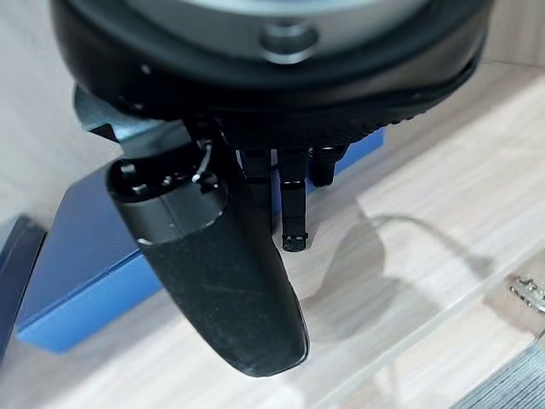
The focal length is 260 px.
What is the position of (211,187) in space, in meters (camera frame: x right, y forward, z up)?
(-0.011, 0.046, 0.004)

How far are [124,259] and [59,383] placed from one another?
3.71 inches

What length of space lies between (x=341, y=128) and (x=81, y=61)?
0.05 m

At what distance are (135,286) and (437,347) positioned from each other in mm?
163

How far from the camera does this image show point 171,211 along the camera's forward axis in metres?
0.04

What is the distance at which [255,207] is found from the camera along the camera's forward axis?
56 mm

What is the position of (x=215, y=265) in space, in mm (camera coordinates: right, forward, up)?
(-11, 49, -10)

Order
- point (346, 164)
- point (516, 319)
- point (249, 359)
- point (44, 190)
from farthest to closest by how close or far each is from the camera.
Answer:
point (44, 190) → point (346, 164) → point (516, 319) → point (249, 359)

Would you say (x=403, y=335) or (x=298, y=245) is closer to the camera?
(x=403, y=335)

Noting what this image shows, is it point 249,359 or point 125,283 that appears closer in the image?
point 249,359

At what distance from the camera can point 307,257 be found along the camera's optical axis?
152mm

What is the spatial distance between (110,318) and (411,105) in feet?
0.66

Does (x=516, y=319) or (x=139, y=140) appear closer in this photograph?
(x=139, y=140)

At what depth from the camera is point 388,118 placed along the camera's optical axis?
6.2 cm

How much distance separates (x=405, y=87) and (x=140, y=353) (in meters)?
0.18

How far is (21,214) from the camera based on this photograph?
0.29 m

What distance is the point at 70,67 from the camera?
48 millimetres

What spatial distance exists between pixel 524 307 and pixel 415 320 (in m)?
0.04

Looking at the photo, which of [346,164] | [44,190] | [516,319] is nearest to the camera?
[516,319]

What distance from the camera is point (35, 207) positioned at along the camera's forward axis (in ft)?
0.97

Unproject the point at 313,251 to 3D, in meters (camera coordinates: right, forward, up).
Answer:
(0.025, 0.153, -0.023)

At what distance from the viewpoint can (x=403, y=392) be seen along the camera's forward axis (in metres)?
0.09

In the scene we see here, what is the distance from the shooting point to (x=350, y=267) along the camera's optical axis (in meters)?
0.14
